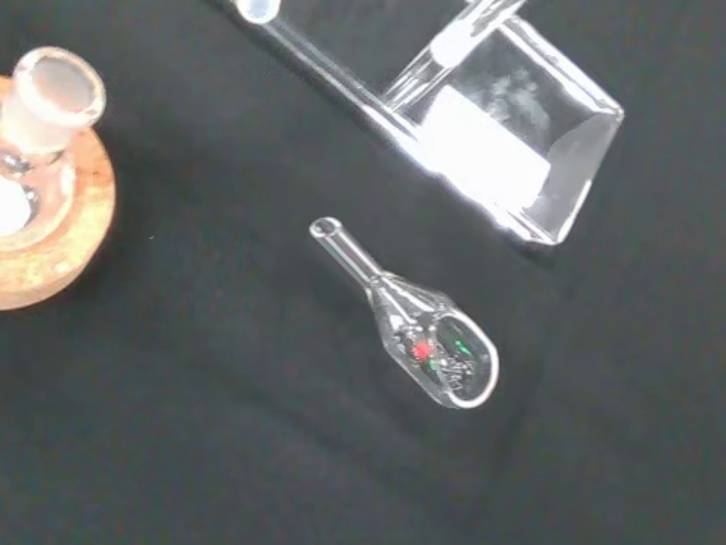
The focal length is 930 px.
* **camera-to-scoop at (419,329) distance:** 15.8 in
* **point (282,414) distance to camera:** 15.0 in
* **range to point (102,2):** 15.5 in
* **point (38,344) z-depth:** 13.7 in
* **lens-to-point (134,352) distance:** 14.3 in
